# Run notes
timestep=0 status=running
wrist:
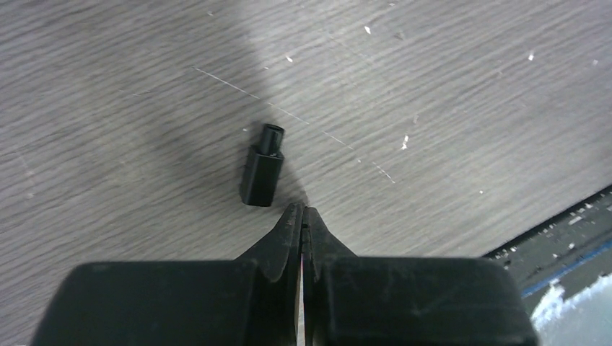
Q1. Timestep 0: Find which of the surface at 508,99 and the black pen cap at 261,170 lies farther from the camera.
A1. Of the two, the surface at 508,99 and the black pen cap at 261,170, the farther is the surface at 508,99.

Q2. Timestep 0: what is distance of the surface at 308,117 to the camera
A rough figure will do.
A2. The surface at 308,117 appears at a camera distance of 5 inches.

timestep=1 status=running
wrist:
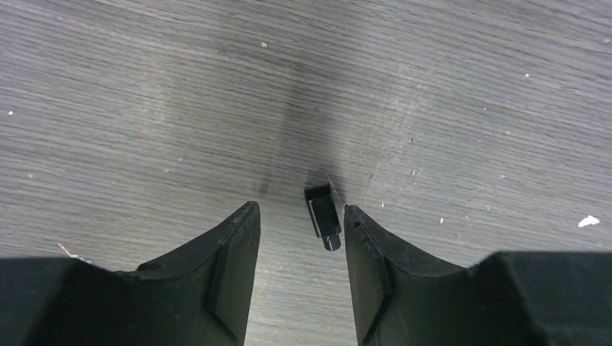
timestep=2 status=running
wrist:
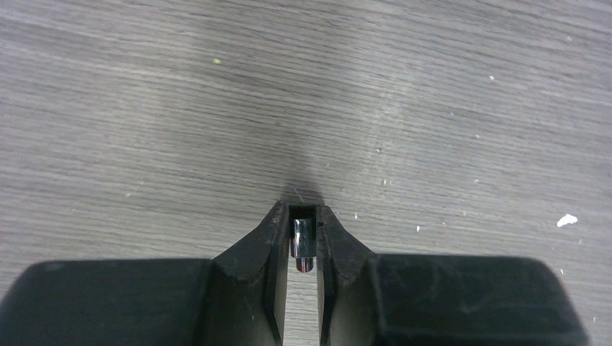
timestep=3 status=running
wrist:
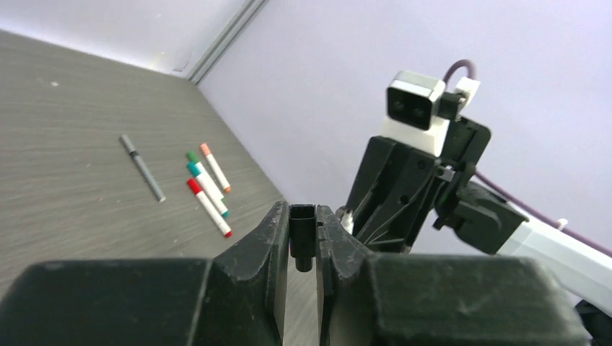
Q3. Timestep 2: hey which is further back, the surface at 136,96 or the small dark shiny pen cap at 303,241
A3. Between the surface at 136,96 and the small dark shiny pen cap at 303,241, the one lying at greater depth is the small dark shiny pen cap at 303,241.

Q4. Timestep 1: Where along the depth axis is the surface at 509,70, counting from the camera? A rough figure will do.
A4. The distance between the camera and the surface at 509,70 comes out to 5 inches.

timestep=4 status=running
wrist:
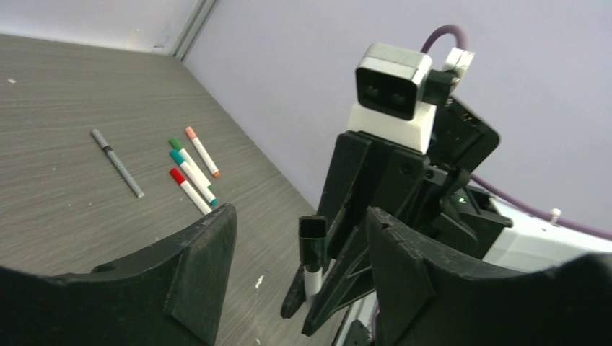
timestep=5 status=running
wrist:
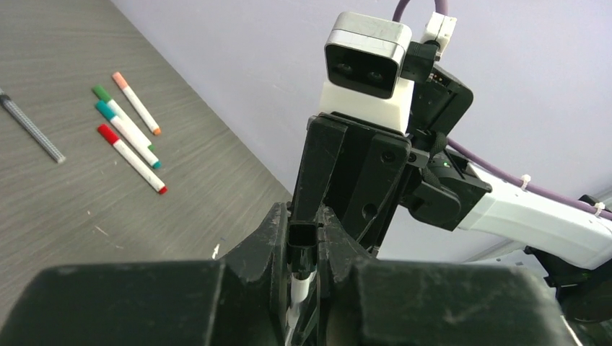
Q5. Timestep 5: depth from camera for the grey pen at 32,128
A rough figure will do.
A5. Measured from the camera, the grey pen at 32,128 is 14 inches away.

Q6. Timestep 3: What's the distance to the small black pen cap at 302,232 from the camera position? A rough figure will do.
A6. The small black pen cap at 302,232 has a depth from the camera of 6 inches.

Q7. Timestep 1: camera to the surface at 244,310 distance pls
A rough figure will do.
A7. Seen from the camera, the surface at 244,310 lies at a depth of 5 inches.

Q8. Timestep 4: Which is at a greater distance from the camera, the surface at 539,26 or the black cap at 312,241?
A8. Looking at the surface at 539,26 and the black cap at 312,241, the one further back is the surface at 539,26.

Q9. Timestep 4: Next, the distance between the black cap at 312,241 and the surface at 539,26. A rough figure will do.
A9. From the black cap at 312,241 to the surface at 539,26 it is 24 inches.

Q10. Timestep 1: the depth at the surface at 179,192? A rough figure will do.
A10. In camera coordinates, the surface at 179,192 has a depth of 6 inches.

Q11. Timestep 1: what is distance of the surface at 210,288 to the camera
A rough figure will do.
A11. The surface at 210,288 lies at roughly 3 inches from the camera.

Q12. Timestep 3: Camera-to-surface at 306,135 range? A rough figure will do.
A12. Looking through the camera, the surface at 306,135 is about 31 inches away.

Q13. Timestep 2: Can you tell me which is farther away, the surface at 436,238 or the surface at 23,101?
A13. Between the surface at 23,101 and the surface at 436,238, the one that lies farther from the camera is the surface at 436,238.

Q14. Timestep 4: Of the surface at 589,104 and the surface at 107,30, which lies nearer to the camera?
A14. Comparing the surface at 589,104 and the surface at 107,30, the smaller distance from the camera belongs to the surface at 589,104.

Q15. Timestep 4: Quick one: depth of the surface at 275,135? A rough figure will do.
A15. The z-distance from the camera to the surface at 275,135 is 30 inches.

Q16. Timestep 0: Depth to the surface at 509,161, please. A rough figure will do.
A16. The surface at 509,161 lies at roughly 7 inches from the camera.

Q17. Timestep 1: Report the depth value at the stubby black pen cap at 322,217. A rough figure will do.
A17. Measured from the camera, the stubby black pen cap at 322,217 is 6 inches away.

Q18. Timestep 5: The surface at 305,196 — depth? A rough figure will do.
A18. The surface at 305,196 has a depth from the camera of 7 inches.

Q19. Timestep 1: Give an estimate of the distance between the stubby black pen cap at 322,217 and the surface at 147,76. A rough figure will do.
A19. The segment joining the stubby black pen cap at 322,217 and the surface at 147,76 has a length of 4 inches.

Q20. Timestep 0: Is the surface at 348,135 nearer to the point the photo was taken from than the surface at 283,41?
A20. nope

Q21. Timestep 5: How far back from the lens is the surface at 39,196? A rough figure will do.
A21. In camera coordinates, the surface at 39,196 has a depth of 12 inches.

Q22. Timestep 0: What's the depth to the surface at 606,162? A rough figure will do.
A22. Along the camera's viewing axis, the surface at 606,162 is 9 inches out.

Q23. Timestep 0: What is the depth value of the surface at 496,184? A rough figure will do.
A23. The distance between the camera and the surface at 496,184 comes out to 7 inches.

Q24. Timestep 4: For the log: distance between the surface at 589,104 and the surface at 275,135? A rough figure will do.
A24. Between the surface at 589,104 and the surface at 275,135, the distance is 24 inches.

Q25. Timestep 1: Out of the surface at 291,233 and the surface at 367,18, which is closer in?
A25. Of the two, the surface at 291,233 and the surface at 367,18, the one nearest the camera is the surface at 367,18.

